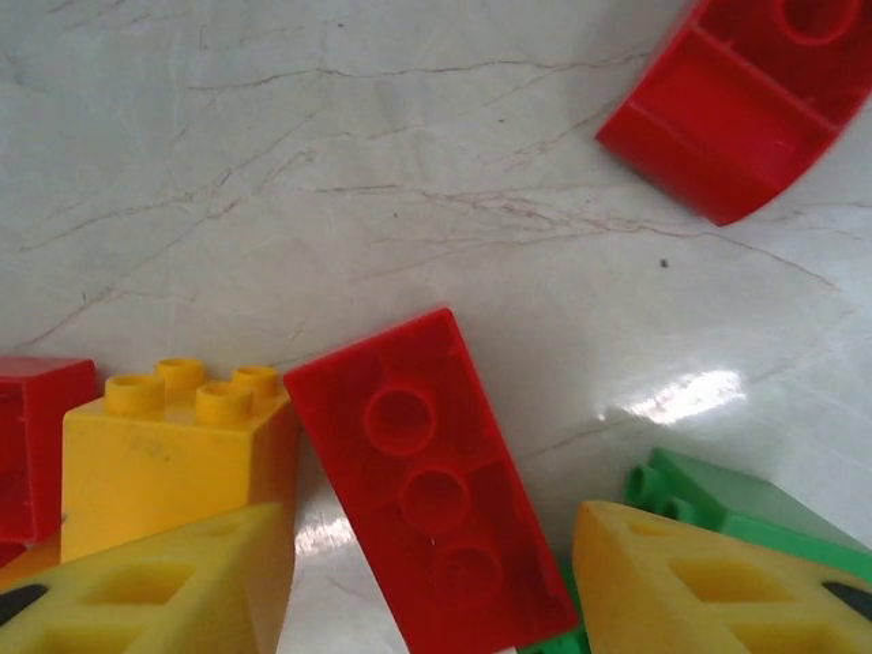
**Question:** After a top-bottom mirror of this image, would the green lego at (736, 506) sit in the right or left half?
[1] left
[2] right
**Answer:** 2

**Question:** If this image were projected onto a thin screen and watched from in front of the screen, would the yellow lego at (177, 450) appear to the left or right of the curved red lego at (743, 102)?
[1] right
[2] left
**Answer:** 2

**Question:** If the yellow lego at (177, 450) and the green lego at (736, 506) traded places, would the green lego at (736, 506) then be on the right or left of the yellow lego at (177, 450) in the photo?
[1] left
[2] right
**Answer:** 1

